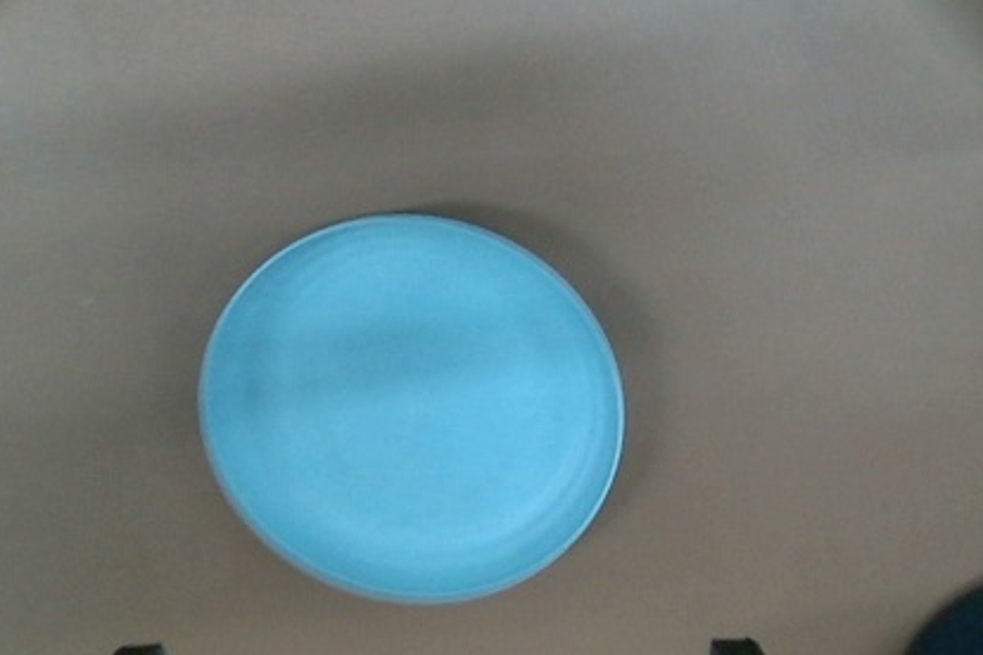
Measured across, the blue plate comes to 206 mm.
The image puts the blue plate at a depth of 451 mm.
